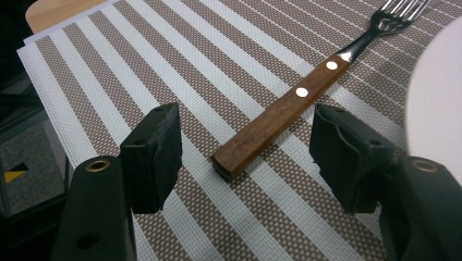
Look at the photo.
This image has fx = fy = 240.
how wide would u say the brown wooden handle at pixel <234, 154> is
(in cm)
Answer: 1.4 cm.
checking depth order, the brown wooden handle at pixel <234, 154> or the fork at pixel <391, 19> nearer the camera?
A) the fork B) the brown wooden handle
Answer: B
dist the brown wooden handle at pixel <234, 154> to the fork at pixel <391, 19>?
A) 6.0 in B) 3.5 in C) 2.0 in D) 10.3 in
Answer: A
